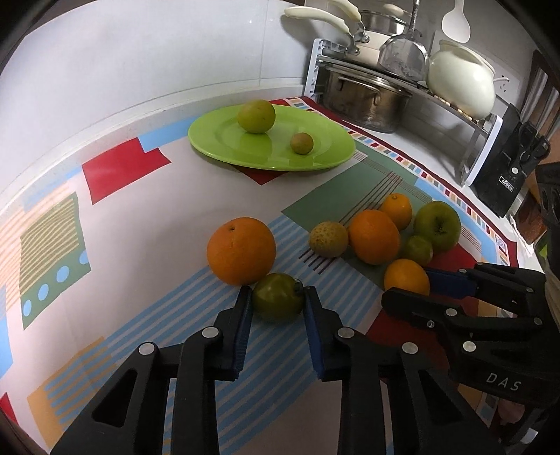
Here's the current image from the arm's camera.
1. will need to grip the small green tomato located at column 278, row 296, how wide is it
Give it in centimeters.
approximately 2.7 centimeters
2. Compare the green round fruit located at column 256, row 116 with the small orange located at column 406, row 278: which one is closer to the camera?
the small orange
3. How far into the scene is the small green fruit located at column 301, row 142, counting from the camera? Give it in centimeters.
approximately 22.7 centimeters
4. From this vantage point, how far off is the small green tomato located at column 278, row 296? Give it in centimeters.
approximately 10.5 centimeters
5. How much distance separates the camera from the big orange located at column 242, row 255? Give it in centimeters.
approximately 11.3 centimeters
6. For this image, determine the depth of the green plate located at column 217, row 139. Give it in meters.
approximately 0.237 meters
